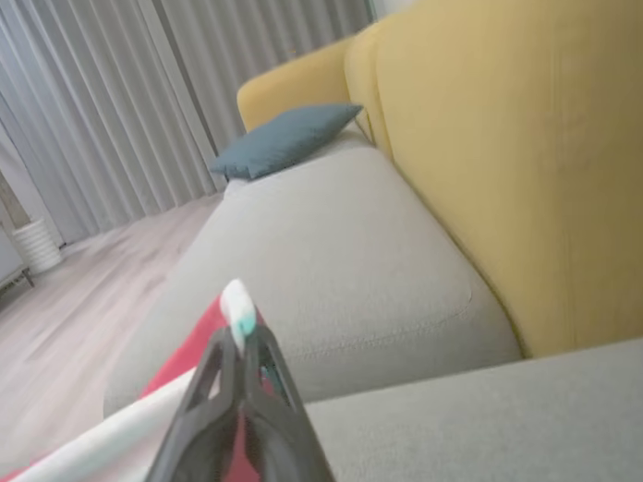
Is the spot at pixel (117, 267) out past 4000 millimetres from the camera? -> No
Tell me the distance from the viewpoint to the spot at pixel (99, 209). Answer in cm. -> 381 centimetres
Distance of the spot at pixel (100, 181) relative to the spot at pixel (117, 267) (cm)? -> 149 centimetres
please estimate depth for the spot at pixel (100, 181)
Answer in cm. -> 374 centimetres
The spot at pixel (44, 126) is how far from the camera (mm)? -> 3582 millimetres
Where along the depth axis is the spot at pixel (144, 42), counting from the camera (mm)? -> 3412 millimetres
